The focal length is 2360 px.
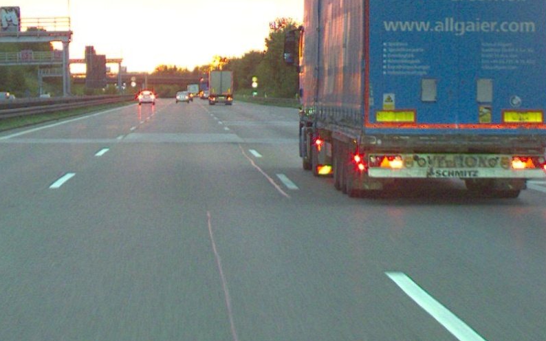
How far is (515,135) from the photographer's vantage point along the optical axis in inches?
1175

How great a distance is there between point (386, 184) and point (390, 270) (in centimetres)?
1261

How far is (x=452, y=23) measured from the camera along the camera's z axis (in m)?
29.6

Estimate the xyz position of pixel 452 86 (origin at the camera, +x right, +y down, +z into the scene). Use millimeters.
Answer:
(2260, -1049, 29752)

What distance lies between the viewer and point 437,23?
97.2ft

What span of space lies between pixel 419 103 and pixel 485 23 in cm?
129

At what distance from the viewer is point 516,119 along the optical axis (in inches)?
1172

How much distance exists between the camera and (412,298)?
17.2m

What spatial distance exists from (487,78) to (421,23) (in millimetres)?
1103

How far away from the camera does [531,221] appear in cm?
2651

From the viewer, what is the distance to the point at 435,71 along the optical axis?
97.6ft

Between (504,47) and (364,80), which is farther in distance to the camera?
(364,80)

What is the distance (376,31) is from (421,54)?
2486 mm

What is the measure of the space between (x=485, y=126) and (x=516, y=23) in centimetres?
134

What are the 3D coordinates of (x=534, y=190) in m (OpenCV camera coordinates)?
(3.60, 0.28, 32.61)

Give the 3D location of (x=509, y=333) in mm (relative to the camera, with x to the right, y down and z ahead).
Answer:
(1469, 1005, 14697)

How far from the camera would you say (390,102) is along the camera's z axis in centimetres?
2942

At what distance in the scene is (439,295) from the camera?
56.9ft

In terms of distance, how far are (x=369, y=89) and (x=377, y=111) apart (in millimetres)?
1496
